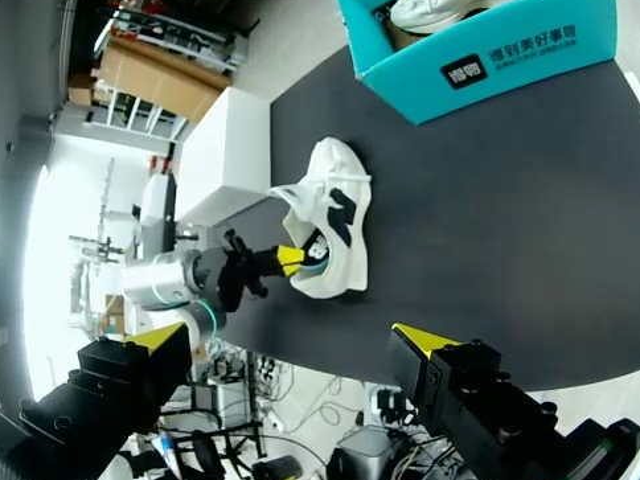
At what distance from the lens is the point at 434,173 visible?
0.393m

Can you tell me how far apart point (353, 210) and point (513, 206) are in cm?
25.7

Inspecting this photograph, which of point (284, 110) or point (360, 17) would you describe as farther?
point (284, 110)

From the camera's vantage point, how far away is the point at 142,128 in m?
4.117

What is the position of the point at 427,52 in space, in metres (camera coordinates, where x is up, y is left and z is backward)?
(0.213, -0.131, -0.253)

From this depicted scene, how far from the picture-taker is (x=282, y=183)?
66.5 centimetres

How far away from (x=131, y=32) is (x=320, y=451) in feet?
14.275

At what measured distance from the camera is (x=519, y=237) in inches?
11.62

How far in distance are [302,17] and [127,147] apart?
3.918 m

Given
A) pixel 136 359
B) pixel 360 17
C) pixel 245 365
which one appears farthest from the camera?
pixel 245 365

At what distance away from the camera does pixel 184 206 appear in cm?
79.0

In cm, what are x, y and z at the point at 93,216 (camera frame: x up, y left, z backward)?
(36.5, 371.8, -349.9)

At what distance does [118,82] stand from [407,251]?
13.101ft

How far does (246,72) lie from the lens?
2.760m

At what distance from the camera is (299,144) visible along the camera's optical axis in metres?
0.635

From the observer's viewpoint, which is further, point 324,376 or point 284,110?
point 324,376

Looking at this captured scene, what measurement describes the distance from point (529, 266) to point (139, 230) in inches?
105.93

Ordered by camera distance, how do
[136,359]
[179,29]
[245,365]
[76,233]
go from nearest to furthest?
[136,359] < [245,365] < [179,29] < [76,233]

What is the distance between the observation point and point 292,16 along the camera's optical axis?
2.234 metres

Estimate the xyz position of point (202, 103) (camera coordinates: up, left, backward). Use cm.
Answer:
(181.5, 152.2, -316.7)

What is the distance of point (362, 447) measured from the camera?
2.987 feet

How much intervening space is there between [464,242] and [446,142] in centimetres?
15.4

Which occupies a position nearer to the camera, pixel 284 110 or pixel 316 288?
pixel 316 288
